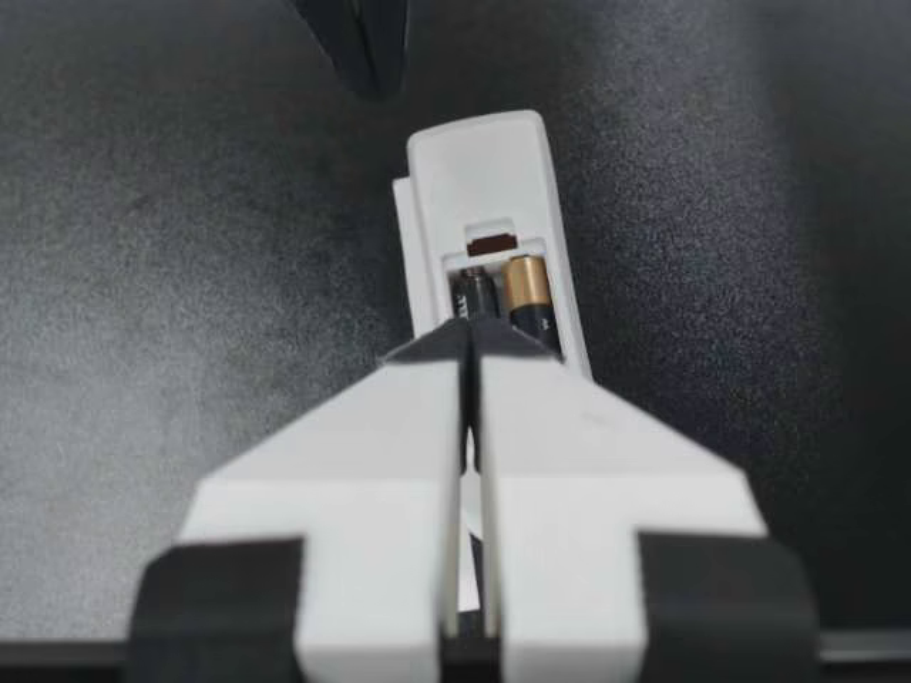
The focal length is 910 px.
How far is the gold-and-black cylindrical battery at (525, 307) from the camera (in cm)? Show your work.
Physical size ~ 1.3 cm
Edge pixels: (509, 311), (550, 303)
Apparent size = sqrt((550 - 509)**2 + (311 - 303)**2) = 42 px
Distance from the camera = focal length * physical size / apparent size = 910 * 1.3 / 42 = 28.2 cm
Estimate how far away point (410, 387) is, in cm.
9.1
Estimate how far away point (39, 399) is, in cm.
31.0
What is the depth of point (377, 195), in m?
0.320
